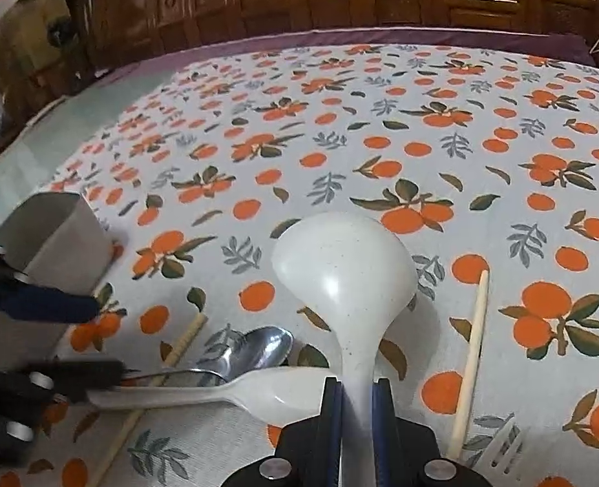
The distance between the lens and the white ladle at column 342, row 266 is 15 centimetres.
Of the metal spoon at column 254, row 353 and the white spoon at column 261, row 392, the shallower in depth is the white spoon.
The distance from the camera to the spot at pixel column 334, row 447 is 9 centimetres.
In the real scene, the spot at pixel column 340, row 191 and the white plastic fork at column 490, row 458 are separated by 20 centimetres, point to point.
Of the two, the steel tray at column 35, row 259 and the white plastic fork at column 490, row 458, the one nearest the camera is the white plastic fork.
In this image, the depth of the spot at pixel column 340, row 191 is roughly 28 centimetres.
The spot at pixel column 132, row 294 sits 25 centimetres from the camera.
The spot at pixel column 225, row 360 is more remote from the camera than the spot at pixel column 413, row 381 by 3 centimetres.
